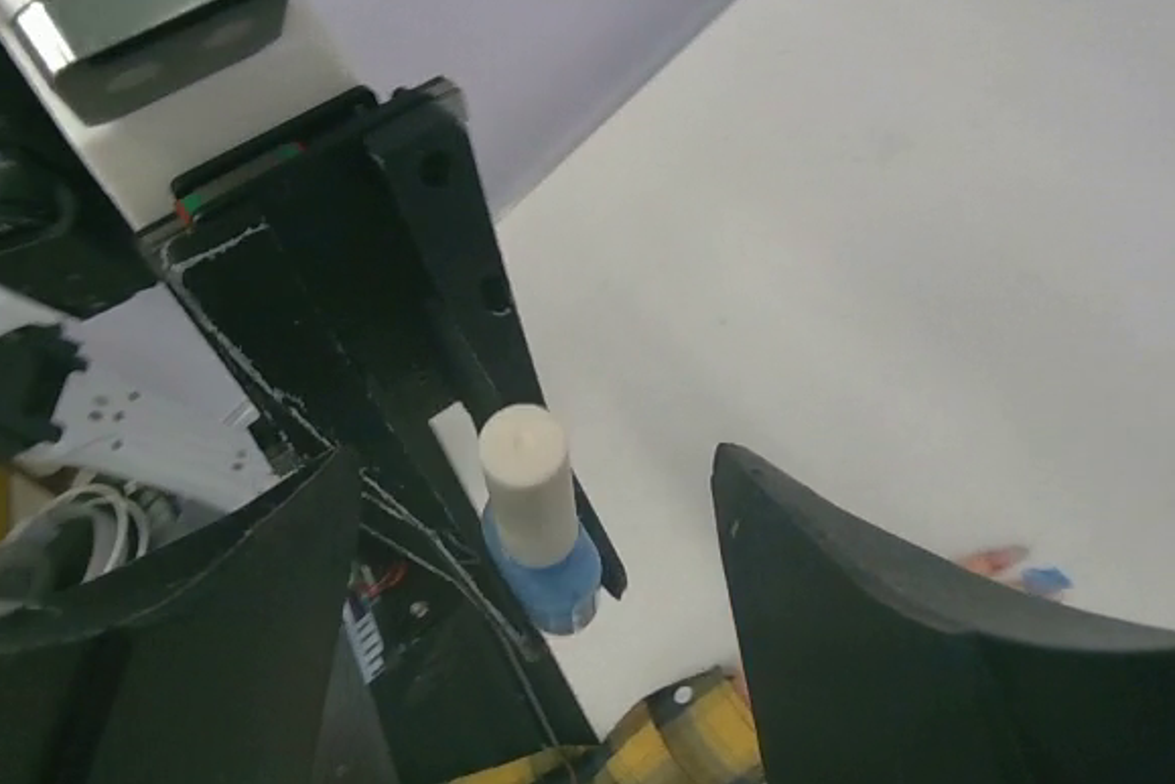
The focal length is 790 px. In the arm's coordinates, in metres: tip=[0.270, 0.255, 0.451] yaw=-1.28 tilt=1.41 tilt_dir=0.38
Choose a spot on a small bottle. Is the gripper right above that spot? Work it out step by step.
Small bottle: pixel (544, 553)
Where the gripper would land: (537, 465)
Offset right in the image ≈ -0.009 m
Offset up in the image ≈ -0.011 m
Image right, in the arm's axes = (cos(yaw), sin(yaw)) = (cos(-1.28), sin(-1.28)) = (0.287, -0.958)
Image up, in the arm's axes = (-sin(yaw), cos(yaw)) = (0.958, 0.287)
Move = offset right × image right + offset up × image up = -0.009 × (0.287, -0.958) + (-0.011) × (0.958, 0.287) = (-0.013, 0.005) m
Target = tip + move = (0.270, 0.255) + (-0.013, 0.005) = (0.257, 0.260) m
Distance to move = √((-0.013)² + 0.005²) = 0.014 m
Lined up (within 0.02 m)? 0.014 < 0.02, so yes
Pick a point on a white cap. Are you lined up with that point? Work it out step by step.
White cap: pixel (522, 441)
Where the gripper would land: (537, 465)
Offset right in the image ≈ 0.005 m
Offset up in the image ≈ -0.001 m
Image right, in the arm's axes = (cos(yaw), sin(yaw)) = (cos(-1.28), sin(-1.28)) = (0.287, -0.958)
Image up, in the arm's axes = (-sin(yaw), cos(yaw)) = (0.958, 0.287)
Move = offset right × image right + offset up × image up = 0.005 × (0.287, -0.958) + (-0.001) × (0.958, 0.287) = (0.000, -0.005) m
Target = tip + move = (0.270, 0.255) + (0.000, -0.005) = (0.270, 0.250) m
Distance to move = √(0.000² + (-0.005)²) = 0.005 m
Lined up (within 0.02 m)? 0.005 < 0.02, so yes
